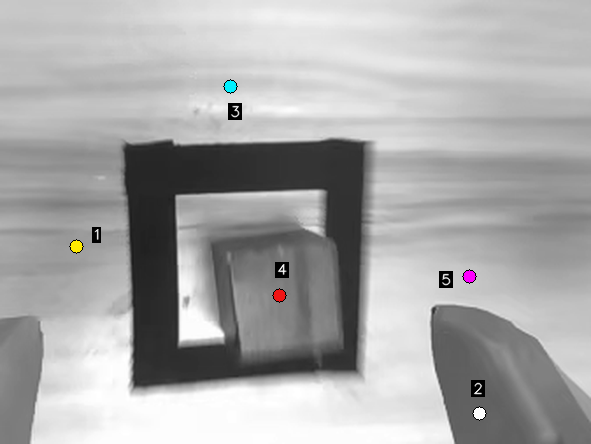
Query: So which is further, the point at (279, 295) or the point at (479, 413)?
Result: The point at (279, 295)
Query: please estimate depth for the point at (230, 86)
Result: 11 inches
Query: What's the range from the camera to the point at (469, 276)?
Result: 13 inches
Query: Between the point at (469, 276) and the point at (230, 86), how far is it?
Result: 5 inches
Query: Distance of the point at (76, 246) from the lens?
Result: 11 inches
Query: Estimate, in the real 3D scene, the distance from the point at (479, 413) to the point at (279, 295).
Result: 6 inches
